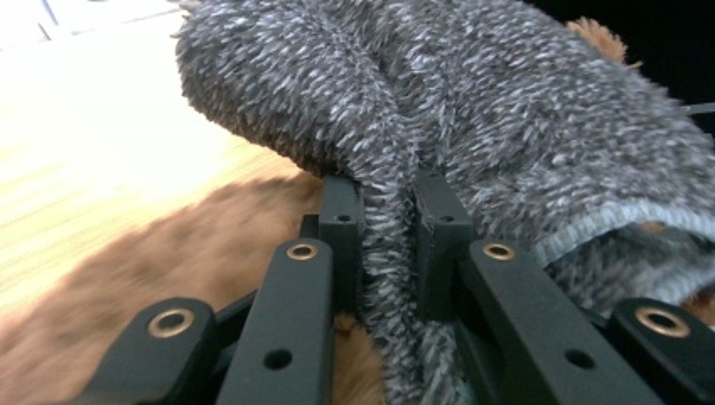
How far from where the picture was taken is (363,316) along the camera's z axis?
0.092 m

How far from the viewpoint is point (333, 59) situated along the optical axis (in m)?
0.105

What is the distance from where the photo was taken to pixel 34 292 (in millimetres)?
189

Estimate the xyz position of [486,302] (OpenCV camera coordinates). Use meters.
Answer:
(0.024, 0.018, 0.067)

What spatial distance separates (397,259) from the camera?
0.308ft

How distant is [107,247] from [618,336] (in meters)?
0.238

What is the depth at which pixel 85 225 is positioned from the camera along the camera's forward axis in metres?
0.219

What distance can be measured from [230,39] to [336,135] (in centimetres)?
4.1

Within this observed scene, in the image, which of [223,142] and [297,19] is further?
[223,142]

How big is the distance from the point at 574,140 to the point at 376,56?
2.66 inches

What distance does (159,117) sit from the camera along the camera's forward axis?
0.289 metres

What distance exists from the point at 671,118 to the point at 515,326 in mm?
89

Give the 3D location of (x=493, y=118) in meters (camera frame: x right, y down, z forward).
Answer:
(0.043, -0.027, 0.116)

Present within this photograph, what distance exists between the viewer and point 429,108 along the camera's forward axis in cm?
11.8

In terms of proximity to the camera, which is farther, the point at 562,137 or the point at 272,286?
the point at 562,137

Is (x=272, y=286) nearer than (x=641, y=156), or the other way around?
(x=272, y=286)

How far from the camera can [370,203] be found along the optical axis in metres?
0.097

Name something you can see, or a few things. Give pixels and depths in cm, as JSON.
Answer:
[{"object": "pale ribbed hem", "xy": [612, 218], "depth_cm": 8.3}]
